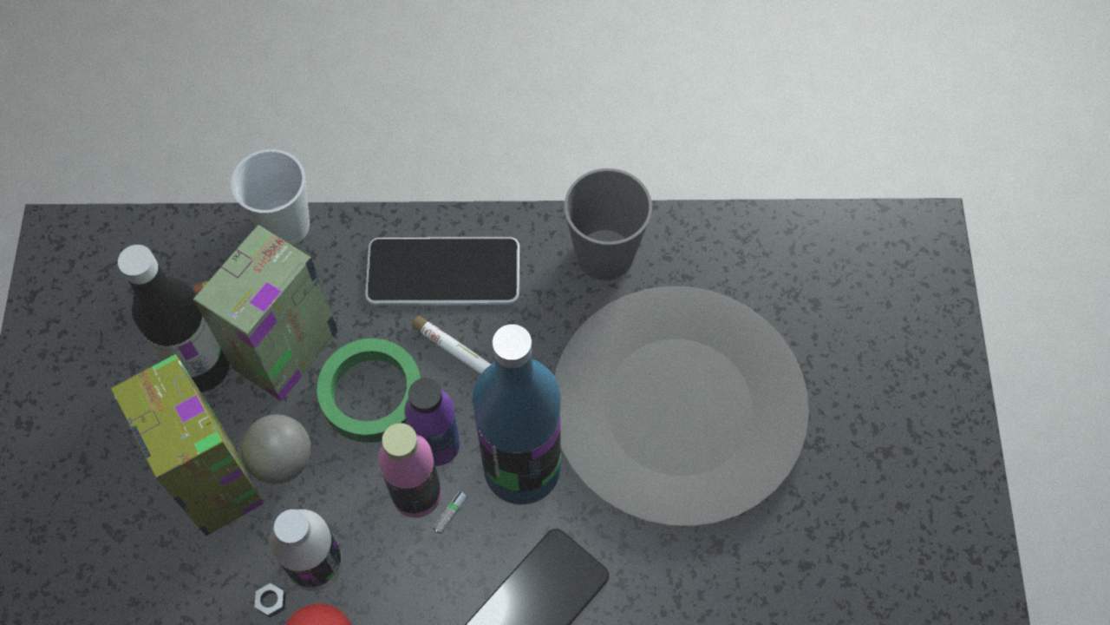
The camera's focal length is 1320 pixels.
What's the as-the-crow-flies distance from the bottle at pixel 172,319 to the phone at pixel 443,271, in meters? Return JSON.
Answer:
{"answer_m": 0.30}
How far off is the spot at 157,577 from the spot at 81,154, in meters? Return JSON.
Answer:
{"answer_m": 1.15}
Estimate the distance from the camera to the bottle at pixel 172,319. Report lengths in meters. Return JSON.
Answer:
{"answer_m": 1.21}
